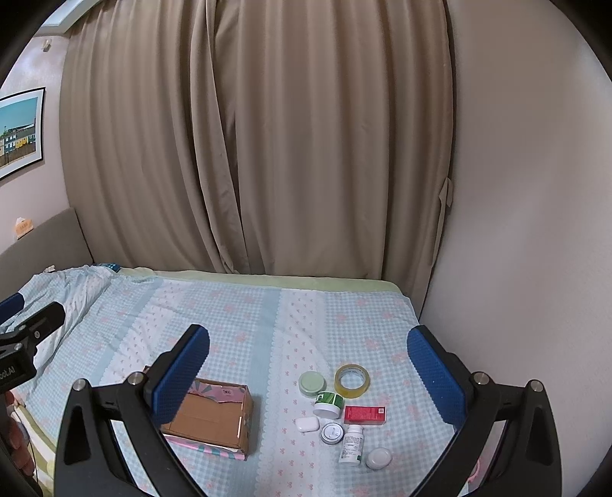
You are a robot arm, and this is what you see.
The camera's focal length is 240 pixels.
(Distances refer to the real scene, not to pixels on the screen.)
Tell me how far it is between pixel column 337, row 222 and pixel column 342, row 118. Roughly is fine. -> 42 centimetres
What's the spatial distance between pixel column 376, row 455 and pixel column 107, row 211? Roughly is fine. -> 153 centimetres
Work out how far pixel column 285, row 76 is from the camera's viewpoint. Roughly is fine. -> 66 centimetres
